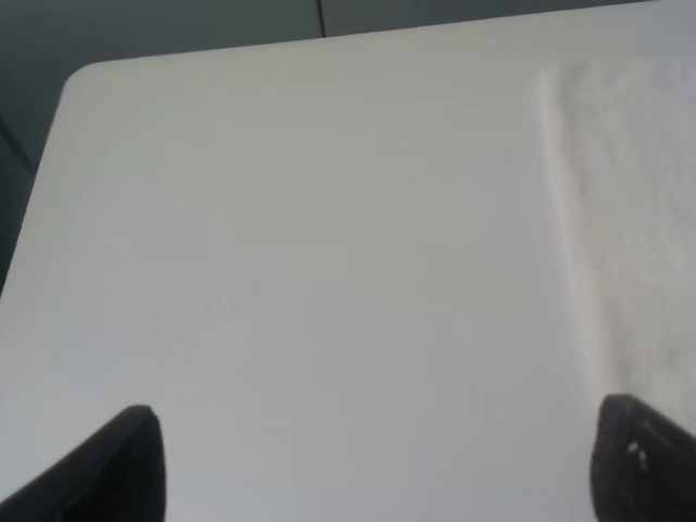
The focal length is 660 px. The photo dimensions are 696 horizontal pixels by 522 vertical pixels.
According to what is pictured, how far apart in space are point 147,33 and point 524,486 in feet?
1.957

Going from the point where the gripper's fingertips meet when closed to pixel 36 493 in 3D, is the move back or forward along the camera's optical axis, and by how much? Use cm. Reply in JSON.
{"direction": "back", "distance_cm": 3.4}

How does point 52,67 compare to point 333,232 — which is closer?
point 333,232

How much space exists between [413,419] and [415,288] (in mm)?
94

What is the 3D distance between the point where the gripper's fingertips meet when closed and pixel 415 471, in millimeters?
288

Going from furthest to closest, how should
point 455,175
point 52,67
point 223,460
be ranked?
point 52,67
point 455,175
point 223,460

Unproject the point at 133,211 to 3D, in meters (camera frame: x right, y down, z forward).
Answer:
(-0.174, -0.042, 0.521)

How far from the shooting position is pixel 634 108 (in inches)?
20.86

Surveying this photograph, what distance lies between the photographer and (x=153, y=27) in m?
0.711

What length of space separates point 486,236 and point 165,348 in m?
0.240

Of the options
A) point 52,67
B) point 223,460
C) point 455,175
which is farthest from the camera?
point 52,67

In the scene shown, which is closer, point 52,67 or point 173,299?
point 173,299

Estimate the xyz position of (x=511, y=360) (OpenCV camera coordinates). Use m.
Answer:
(0.102, 0.062, 0.427)

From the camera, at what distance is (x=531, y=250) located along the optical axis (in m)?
0.471

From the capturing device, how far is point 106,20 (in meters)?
0.701

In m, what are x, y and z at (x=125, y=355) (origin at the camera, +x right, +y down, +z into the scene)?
(-0.156, 0.061, 0.452)

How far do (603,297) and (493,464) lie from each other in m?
0.139

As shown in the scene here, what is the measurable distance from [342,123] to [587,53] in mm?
222

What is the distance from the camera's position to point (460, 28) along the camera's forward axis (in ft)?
1.994

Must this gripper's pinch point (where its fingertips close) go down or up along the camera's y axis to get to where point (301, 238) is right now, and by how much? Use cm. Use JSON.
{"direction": "up", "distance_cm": 5.0}

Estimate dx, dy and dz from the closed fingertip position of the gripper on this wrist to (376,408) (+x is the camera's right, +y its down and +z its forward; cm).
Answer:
(1.1, 6.1, 29.3)

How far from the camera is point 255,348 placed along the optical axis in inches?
17.59

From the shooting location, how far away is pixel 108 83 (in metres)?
0.606

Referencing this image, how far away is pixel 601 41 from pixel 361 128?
22.7cm

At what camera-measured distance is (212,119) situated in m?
0.570

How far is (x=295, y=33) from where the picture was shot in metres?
0.726
